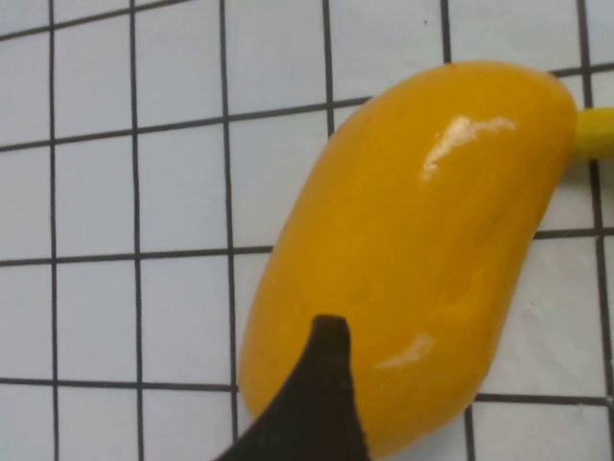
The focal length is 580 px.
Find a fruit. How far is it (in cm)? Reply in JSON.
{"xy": [413, 250], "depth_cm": 13.8}
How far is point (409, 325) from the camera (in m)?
0.137
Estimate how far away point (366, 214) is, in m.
0.141
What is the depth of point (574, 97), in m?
0.169
